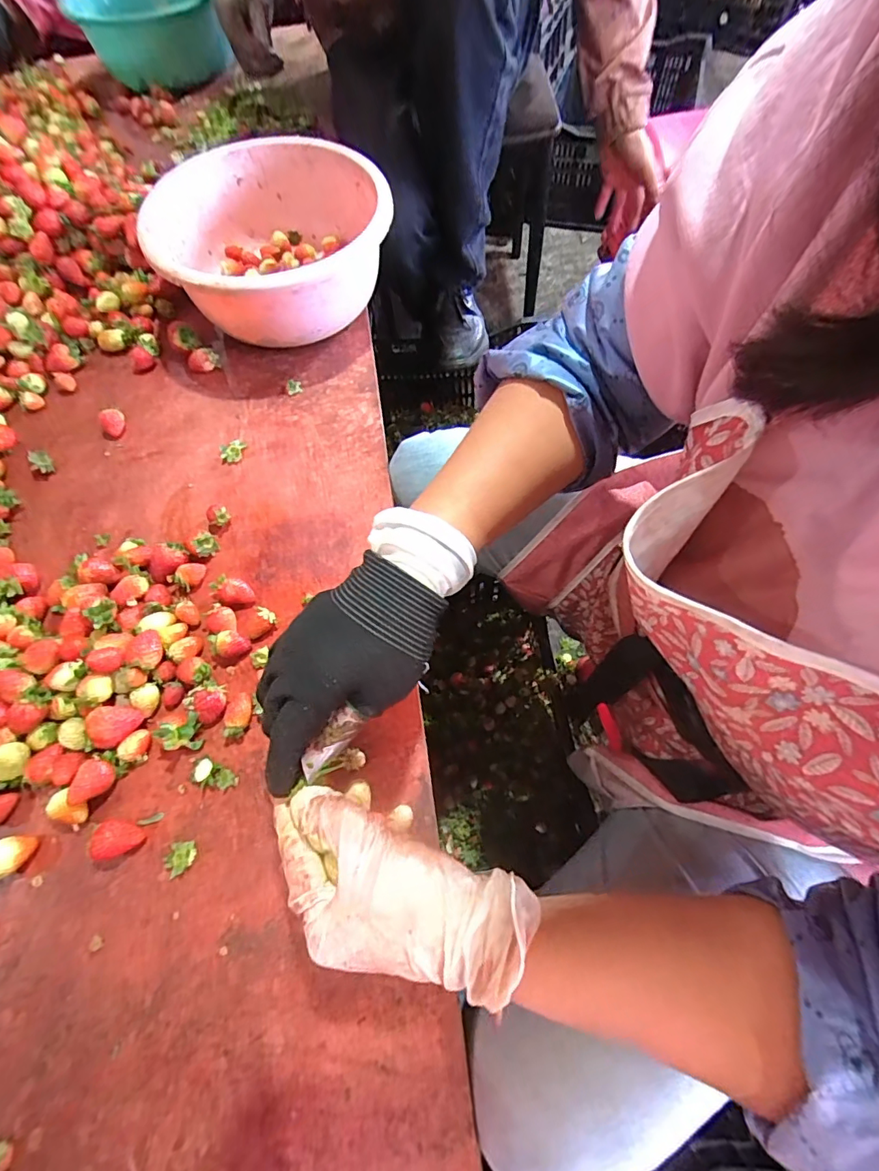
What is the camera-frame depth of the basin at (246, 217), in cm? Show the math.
Opposite edges: (135, 225), (390, 225)
Physical span across the line of sight ≈ 29.8 cm
Apparent span = 390 − 135 = 255 px
Focal length ≈ 480 px
Depth = focal length × physical span / apparent span = 480 × 29.8 / 255 = 56.1 cm
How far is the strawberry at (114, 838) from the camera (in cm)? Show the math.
Opposite edges: (89, 839), (146, 839)
Physical span across the line of sight ≈ 3.9 cm
Apparent span = 146 − 89 = 57 px
Depth = focal length × physical span / apparent span = 480 × 3.9 / 57 = 32.8 cm
